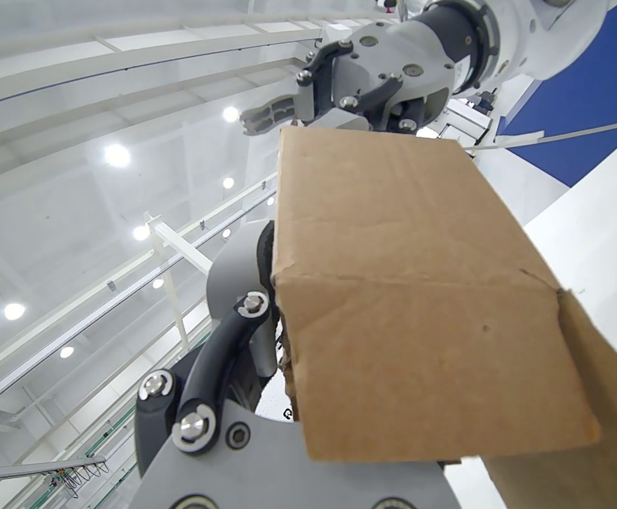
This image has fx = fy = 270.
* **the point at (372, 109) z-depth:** 0.15 m
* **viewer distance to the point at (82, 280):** 3.85 m
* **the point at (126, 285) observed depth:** 4.29 m
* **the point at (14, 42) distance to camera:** 1.89 m
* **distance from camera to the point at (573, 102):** 0.71 m
